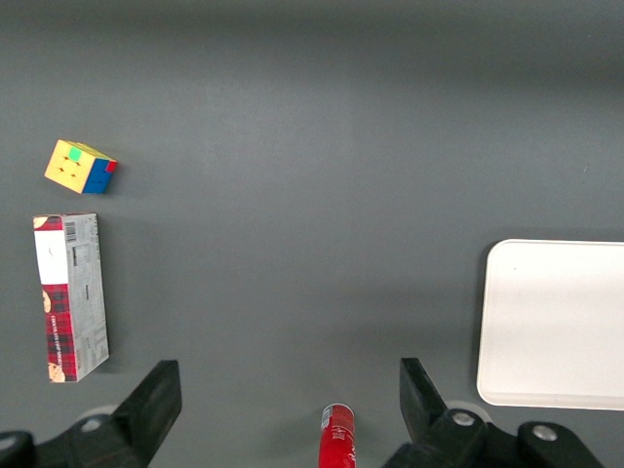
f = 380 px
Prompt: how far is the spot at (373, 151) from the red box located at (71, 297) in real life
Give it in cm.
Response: Around 48.3 centimetres, point to point.

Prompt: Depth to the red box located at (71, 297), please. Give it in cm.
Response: 52.8 centimetres.

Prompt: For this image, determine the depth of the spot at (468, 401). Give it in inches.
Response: 24.1 inches from the camera.

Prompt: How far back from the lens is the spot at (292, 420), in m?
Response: It's roughly 0.624 metres from the lens.

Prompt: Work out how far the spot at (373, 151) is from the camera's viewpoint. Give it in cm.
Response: Estimated at 56.9 centimetres.

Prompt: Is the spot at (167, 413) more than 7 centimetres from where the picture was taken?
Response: Yes

